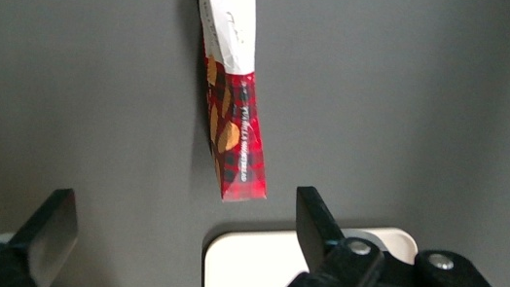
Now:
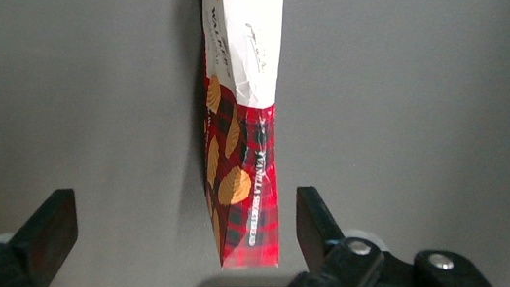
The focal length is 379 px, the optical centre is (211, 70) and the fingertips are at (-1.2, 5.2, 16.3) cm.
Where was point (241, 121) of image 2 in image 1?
[230, 86]
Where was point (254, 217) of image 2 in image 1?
[244, 158]
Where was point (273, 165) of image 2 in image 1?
[256, 119]
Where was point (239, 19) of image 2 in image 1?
[222, 9]
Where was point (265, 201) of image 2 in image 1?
[251, 146]
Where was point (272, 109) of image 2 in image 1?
[251, 75]
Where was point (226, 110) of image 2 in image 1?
[220, 81]
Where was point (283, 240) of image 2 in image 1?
[269, 178]
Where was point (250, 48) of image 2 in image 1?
[231, 29]
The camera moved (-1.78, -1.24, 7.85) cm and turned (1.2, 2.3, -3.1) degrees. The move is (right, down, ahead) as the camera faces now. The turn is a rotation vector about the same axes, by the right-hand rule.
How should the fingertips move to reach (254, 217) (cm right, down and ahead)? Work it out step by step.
In image 1: (244, 158)
Lens distortion: small
Corrected for the turn = (244, 158) rotated by (-1.2, -2.3, 3.1) degrees = (224, 167)
Disparity in y = 167 - 217 = -50 px
Pixels from centre = 167 - 70 = 97 px
Depth = (focal length × move down - pixels from centre × move ahead) / disparity = (379 × (-1.24) - 97 × 7.85) / (-50) = (-469.96 - 761.45) / (-50) = -1231.41 / (-50) = 24.6 cm
Right of the camera = (x - centre x) × depth / focal length = (254 - 211) × 24.6 / 379 = 2.8 cm
Down from the camera = (y - centre y) × depth / focal length = (217 - 70) × 24.6 / 379 = 9.5 cm
Offset = (right, down, depth) - fingertips = (2.8, 9.5, 24.6) - (-1.2, 5.2, 16.3) = (4.0, 4.3, 8.3) cm
Between the fingers? no
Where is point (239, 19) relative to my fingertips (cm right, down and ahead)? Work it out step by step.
In image 1: (222, 9)
Lens distortion: small
Corrected for the turn = (222, 9) rotated by (-1.2, -2.3, 3.1) degrees = (210, 17)
Disparity in x = 210 - 239 = -29 px
Pixels from centre = 210 - 211 = -1 px
Depth = (focal length × move right - pixels from centre × move ahead) / disparity = (379 × (-1.78) - (-1) × 7.85) / (-29) = (-674.62 - (-7.85)) / (-29) = -666.77 / (-29) = 23.0 cm
Right of the camera = (x - centre x) × depth / focal length = (239 - 211) × 23.0 / 379 = 1.7 cm
Down from the camera = (y - centre y) × depth / focal length = (19 - 70) × 23.0 / 379 = -3.1 cm
Offset = (right, down, depth) - fingertips = (1.7, -3.1, 23.0) - (-1.2, 5.2, 16.3) = (2.9, -8.3, 6.7) cm
Between the fingers? no
